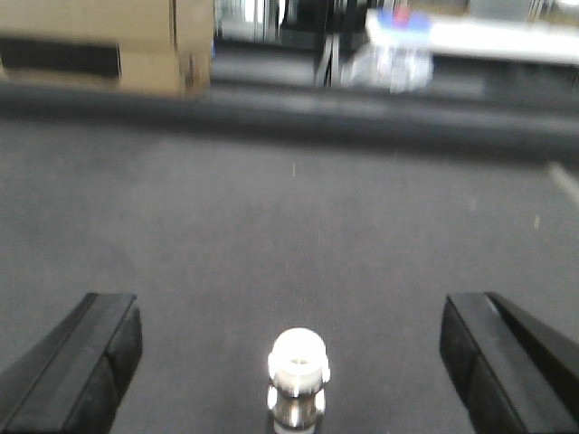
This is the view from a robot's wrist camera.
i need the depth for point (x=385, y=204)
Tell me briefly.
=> Somewhere near 73.7 centimeters.
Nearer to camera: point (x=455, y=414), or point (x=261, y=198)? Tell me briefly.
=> Point (x=455, y=414).
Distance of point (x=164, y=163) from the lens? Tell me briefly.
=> Depth: 79.7 centimeters.
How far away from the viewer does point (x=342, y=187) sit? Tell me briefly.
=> About 77.3 centimeters from the camera.
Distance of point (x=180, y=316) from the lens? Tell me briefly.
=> Roughly 51.4 centimeters from the viewpoint.
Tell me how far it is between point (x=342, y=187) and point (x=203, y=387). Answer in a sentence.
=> It's about 42.8 centimeters.
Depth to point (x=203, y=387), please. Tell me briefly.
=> 44.3 centimeters.
